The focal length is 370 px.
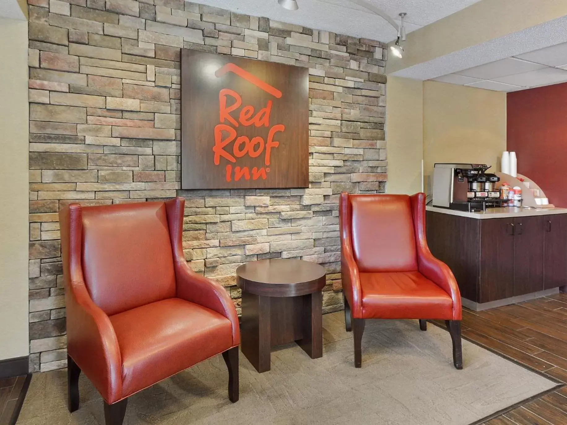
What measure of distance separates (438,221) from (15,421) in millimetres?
3631

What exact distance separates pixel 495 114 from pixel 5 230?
16.7 ft

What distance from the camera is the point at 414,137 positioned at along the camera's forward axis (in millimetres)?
3745

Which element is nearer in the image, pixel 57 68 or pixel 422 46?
pixel 57 68

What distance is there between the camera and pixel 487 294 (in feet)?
11.1

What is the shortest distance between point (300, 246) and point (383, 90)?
1.72 metres

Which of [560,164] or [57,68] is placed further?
[560,164]

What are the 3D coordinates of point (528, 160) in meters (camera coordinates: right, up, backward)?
(2.91, 0.62, -4.46)

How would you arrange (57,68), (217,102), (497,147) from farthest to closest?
(497,147) > (217,102) > (57,68)

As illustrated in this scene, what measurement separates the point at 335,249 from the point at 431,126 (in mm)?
1853

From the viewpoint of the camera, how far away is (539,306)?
3.58m

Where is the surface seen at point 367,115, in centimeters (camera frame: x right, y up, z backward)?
(79, 92, -350)

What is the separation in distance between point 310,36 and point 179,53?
46.2 inches

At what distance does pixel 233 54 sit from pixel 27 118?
1.48 m

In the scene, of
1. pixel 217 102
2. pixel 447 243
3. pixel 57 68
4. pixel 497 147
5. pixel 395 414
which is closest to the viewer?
pixel 395 414

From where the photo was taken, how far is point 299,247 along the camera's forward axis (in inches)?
127

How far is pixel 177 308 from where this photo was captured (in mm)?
2010

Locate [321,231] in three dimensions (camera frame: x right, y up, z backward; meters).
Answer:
(0.34, -0.17, -3.33)

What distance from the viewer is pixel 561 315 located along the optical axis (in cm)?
335

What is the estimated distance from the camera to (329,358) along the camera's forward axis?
2.50m

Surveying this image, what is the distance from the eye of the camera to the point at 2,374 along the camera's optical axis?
219cm

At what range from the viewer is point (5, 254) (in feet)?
7.11

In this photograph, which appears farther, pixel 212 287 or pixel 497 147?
pixel 497 147
